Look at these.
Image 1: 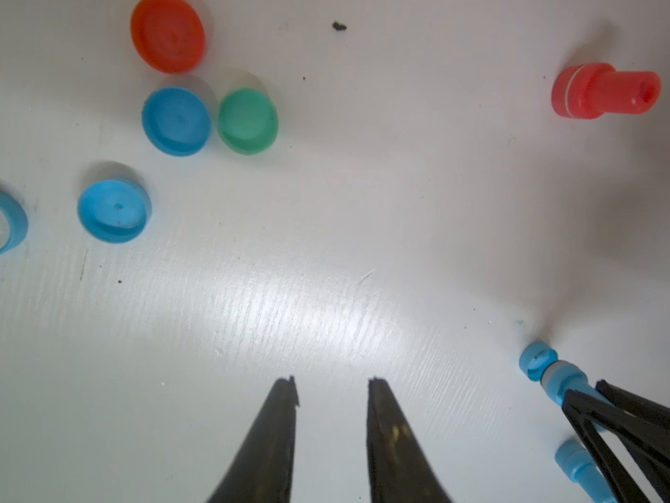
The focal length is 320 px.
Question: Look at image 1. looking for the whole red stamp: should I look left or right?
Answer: Right.

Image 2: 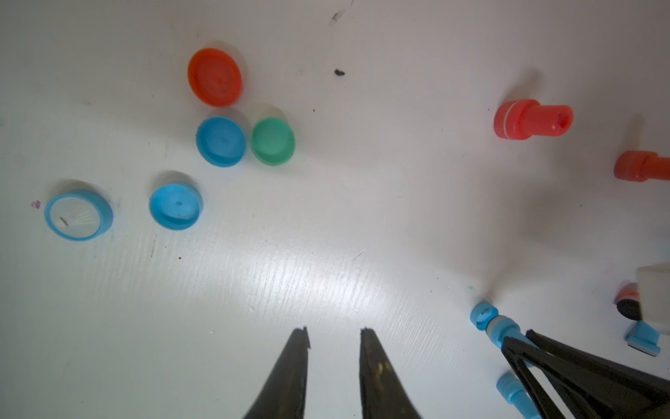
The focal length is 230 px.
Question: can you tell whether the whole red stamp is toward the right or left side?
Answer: Right.

